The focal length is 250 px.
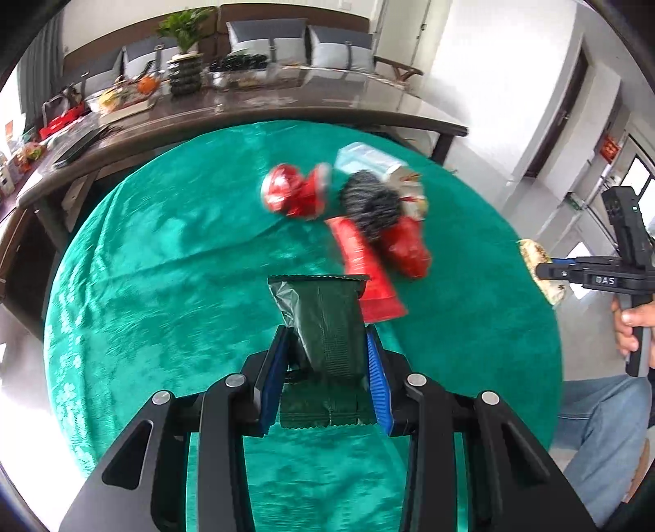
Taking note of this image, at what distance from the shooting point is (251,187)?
292mm

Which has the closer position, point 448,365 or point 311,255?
point 448,365

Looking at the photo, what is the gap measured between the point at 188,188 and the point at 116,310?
0.185 m

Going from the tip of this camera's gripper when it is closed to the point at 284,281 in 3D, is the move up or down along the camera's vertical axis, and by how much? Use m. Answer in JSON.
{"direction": "up", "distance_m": 0.031}

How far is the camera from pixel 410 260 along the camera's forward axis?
8.76 inches

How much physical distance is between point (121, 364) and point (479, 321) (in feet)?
1.093

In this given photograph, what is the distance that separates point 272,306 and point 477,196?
418 mm

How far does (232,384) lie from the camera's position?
72 mm

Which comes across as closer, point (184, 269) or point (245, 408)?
point (245, 408)

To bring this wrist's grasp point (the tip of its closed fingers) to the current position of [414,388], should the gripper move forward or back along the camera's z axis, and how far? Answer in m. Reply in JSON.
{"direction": "back", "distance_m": 0.060}

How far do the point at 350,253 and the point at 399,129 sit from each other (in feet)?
3.404

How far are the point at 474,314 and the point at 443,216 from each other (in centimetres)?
15.9

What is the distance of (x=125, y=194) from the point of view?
25.5cm

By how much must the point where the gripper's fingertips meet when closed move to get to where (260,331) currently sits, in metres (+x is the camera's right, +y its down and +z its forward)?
(-0.051, 0.009, 0.054)

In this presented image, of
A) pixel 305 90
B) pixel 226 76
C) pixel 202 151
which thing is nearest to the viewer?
pixel 202 151

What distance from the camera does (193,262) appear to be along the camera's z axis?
0.695 feet

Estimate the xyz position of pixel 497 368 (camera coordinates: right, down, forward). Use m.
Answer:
(0.166, 0.092, 0.192)

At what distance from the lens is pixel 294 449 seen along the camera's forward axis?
5.35 inches

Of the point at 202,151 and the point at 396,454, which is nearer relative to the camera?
the point at 396,454

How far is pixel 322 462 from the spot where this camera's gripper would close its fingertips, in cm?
9.0

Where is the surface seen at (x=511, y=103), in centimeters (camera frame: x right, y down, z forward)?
(173.6, -161.6, 145.8)

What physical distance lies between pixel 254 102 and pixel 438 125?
0.541 m

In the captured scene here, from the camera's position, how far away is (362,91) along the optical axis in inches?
26.37

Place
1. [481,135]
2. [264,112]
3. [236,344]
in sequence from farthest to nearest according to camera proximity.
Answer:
[481,135] → [264,112] → [236,344]

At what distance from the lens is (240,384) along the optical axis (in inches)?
2.82

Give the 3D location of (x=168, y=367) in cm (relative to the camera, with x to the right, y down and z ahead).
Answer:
(-11.9, 7.0, 15.2)

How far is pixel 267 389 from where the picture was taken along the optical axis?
0.073m
